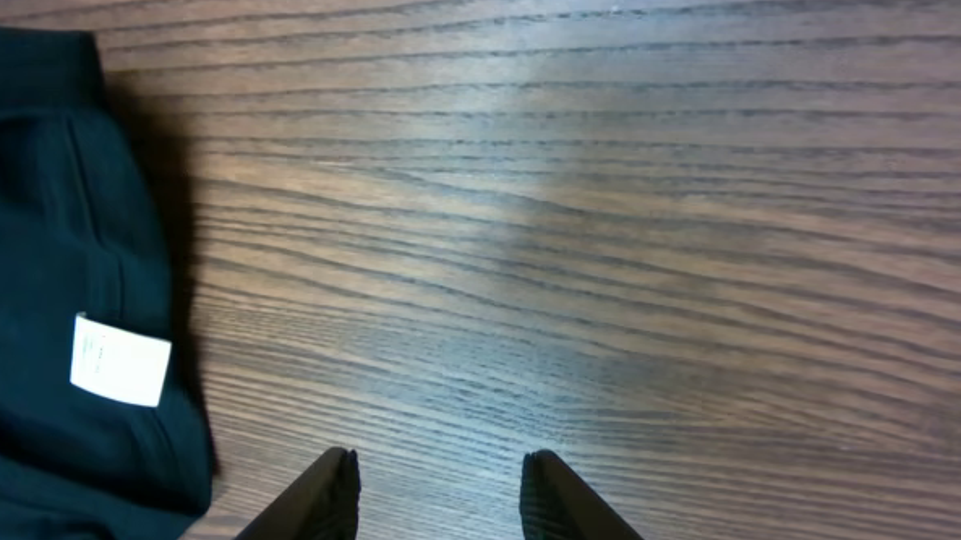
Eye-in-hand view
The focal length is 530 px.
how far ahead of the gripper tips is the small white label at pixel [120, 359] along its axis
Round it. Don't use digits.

eleven centimetres

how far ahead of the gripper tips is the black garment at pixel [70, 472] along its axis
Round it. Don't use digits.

twelve centimetres

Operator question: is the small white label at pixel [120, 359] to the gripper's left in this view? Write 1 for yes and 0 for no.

1

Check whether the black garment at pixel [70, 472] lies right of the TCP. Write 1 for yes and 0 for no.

0

